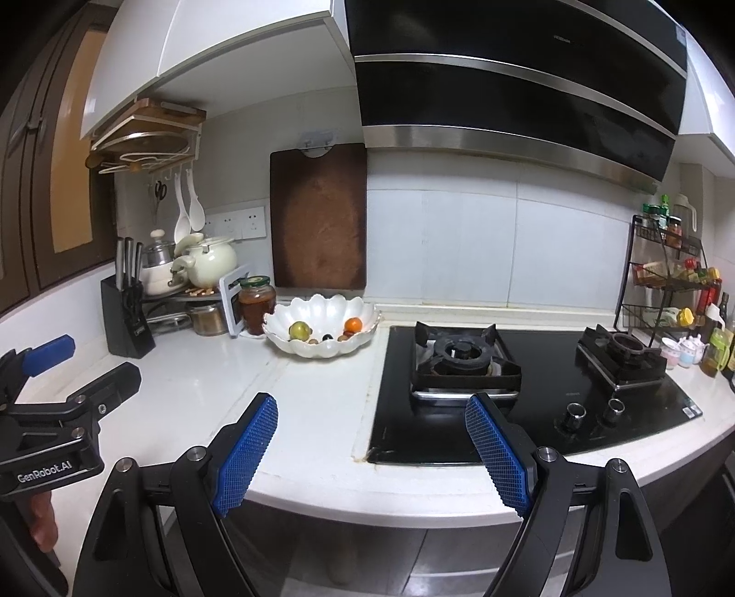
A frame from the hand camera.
**Estimate how far from the lens the surface at (143,306) is. A rough figure will do.**
Roughly 28 inches.

**I want to know how far the surface at (170,407) is from the camera. A rough figure will do.**
17 inches, roughly.

**What's the range from the camera to the surface at (453,279)? A rough figure will do.**
The surface at (453,279) sits about 29 inches away.

**in the picture how much farther away the surface at (207,334) is than the surface at (279,402)
A rough figure will do.**
9 inches more distance.

